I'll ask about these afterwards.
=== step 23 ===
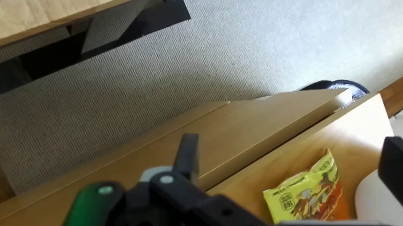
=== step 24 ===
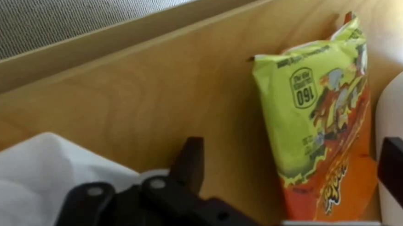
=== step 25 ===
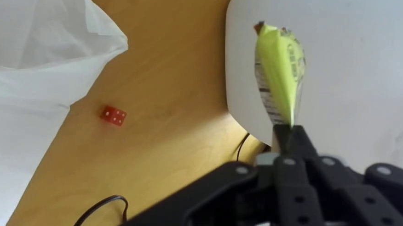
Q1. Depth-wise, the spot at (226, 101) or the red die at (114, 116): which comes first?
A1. red die at (114, 116)

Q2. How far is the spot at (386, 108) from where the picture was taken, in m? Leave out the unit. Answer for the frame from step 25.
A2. 0.294

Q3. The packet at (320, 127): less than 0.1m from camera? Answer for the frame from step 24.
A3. No.

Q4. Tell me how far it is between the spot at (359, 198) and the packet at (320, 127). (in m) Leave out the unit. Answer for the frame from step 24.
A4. 0.098

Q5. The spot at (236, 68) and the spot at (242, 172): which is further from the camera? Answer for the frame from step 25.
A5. spot at (236, 68)

